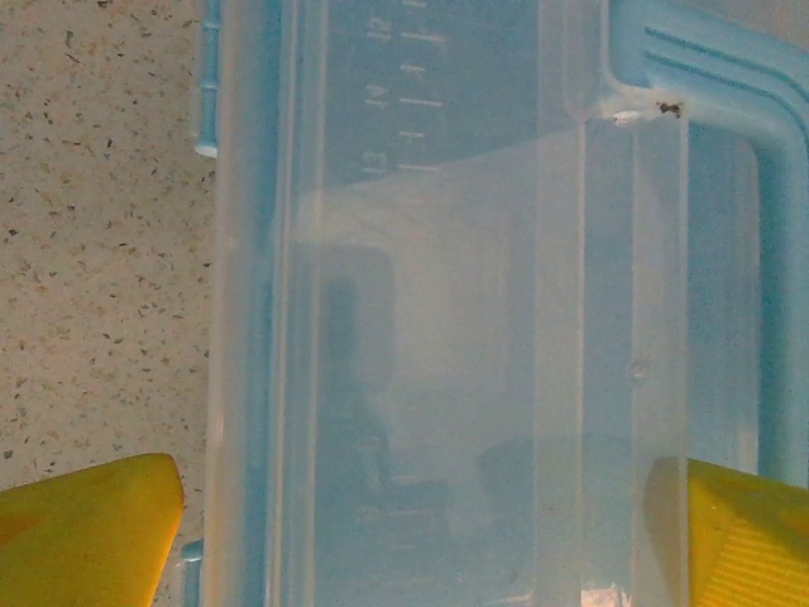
Left/right offset of the blue handle @ [740, 81] with respect to the end effector (cm)? Answer: 5.9 cm right
Left/right offset of the box @ [549, 283] with respect to the end effector (cm)? Answer: 2.3 cm right
Would moving the gripper 5.3 cm in its pointing direction leave it still before the blue handle @ [740, 81]? Write 1 for yes and 0 for no. Answer: 0
What depth does the camera see the box @ [549, 283] at (cm)? Answer: About 8.4 cm
In the wrist-mounted camera's frame, is an up or a down shift needed to point at the blue handle @ [740, 81]? Answer: Up
Tell me whether the hand should shift up or down, as the wrist camera sees it, to point at the box @ [549, 283]. Answer: Up
